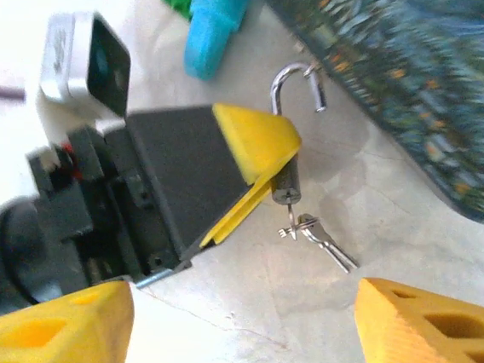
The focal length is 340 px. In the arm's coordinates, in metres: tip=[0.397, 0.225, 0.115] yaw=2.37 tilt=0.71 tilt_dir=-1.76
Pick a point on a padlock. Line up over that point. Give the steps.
Padlock: pixel (287, 179)
Spot straight below the gripper: (321, 255)
Offset right in the picture ~ -0.004 m
Offset up in the picture ~ 0.039 m
Picture right, in the arm's axes = (cos(yaw), sin(yaw)) = (cos(2.37), sin(2.37)) = (-0.717, 0.697)
Picture up, in the arm's axes = (-sin(yaw), cos(yaw)) = (-0.697, -0.717)
Move = offset right * picture right + offset up * picture up = -0.004 * (-0.717, 0.697) + 0.039 * (-0.697, -0.717) = (-0.024, -0.031) m
New position = tip + move = (0.397, 0.225) + (-0.024, -0.031) = (0.373, 0.194) m
Length of the move = sqrt((-0.024)**2 + (-0.031)**2) = 0.039 m
Lined up before the move (within 0.02 m)? 0.039 >= 0.02, so no
